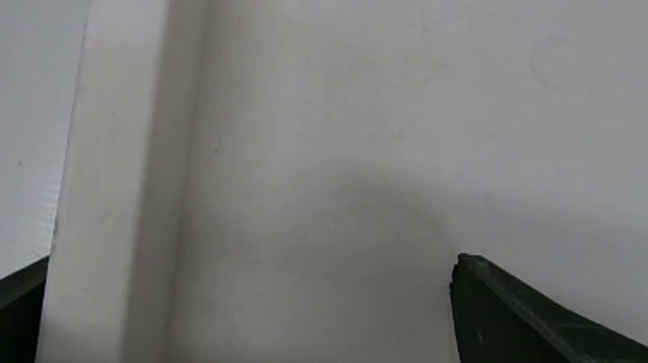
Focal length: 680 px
You're trying to reach the white plastic box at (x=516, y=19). Move left or right?
Right.

By how much should the gripper move forward to bring its tips level with the white plastic box?
0.044 m.

